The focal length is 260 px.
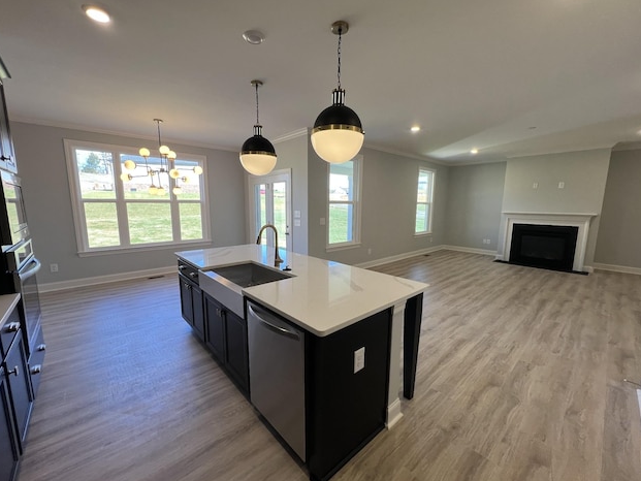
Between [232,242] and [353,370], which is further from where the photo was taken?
[232,242]

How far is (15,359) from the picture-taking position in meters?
1.48

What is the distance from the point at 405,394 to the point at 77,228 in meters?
5.37

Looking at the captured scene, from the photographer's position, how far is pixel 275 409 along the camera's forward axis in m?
1.59

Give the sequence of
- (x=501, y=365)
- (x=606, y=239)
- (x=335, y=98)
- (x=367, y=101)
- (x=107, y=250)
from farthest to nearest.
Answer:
(x=606, y=239)
(x=107, y=250)
(x=367, y=101)
(x=501, y=365)
(x=335, y=98)

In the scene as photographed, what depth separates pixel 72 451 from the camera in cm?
153

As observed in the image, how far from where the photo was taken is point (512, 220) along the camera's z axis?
6.50 meters

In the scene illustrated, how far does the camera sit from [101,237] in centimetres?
457

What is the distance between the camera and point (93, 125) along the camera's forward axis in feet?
13.7

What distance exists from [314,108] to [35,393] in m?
3.74

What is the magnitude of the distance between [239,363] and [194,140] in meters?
4.70

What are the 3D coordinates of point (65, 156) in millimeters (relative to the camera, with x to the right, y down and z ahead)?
(-4042, -1330, 4141)

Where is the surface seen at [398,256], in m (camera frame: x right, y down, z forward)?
(1.97, 0.41, 6.73)

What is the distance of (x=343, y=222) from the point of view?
5.42m

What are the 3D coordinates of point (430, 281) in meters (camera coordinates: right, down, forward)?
(2.05, 0.76, 4.97)

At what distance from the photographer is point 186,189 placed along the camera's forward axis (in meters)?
5.39

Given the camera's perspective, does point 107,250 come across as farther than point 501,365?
Yes

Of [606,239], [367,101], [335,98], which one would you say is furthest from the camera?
[606,239]

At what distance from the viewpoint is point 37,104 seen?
328 cm

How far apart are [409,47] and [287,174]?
3087 mm

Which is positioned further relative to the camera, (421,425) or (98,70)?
(98,70)

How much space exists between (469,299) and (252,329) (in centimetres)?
357

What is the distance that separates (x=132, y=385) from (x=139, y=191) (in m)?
3.92
